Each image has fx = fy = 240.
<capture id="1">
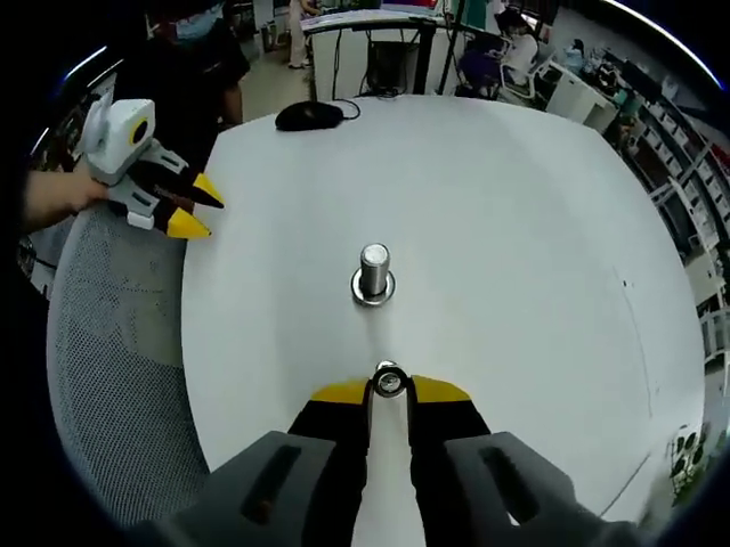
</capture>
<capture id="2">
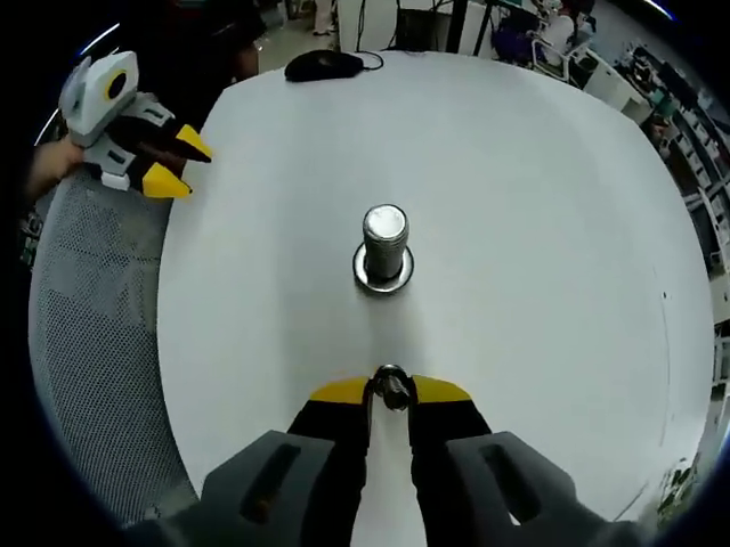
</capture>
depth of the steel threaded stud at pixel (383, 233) Roughly 9.2 centimeters
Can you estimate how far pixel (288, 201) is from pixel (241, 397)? Roughly 15.3 centimeters
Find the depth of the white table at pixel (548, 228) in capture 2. Roughly 17.1 centimeters
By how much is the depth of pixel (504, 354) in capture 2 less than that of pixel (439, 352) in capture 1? 5.3 centimeters
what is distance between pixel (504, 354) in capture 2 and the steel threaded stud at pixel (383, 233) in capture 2 Roughly 12.1 centimeters
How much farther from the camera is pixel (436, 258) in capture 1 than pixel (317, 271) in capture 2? 7.4 centimeters
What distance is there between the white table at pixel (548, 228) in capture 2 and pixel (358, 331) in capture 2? Roughly 18.0 centimeters
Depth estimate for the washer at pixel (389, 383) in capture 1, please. Roughly 12.3 centimeters
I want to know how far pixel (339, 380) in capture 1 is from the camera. Roughly 18.2 centimeters
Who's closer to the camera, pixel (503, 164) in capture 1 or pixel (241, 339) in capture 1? Pixel (241, 339) in capture 1
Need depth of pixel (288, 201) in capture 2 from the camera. Roughly 17.7 centimeters
